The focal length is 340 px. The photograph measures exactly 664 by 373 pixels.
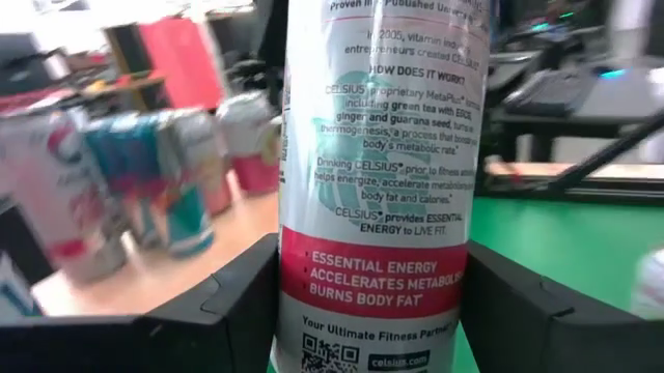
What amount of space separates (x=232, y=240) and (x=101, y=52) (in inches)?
200.51

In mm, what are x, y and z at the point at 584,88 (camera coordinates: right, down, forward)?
(690, -280, 920)

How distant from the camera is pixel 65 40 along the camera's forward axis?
4.113 metres

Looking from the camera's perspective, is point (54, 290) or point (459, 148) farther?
point (54, 290)

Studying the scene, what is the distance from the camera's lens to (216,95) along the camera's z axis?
16.262ft

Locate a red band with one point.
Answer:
(372, 276)

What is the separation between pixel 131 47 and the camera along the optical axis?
408.1 cm

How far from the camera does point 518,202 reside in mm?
604

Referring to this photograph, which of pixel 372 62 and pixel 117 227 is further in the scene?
pixel 117 227

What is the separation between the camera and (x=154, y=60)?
435.0 centimetres

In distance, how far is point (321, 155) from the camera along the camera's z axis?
0.077 m

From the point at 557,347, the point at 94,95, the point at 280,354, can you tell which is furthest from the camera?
the point at 94,95

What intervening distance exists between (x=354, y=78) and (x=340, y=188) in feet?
0.080

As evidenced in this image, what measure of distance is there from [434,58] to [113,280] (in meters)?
0.352

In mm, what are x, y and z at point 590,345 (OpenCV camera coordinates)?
(41, 25, 53)

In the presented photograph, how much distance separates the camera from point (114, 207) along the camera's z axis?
336 mm

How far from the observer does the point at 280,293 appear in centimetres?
8.9

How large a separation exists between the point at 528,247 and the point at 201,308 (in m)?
0.531
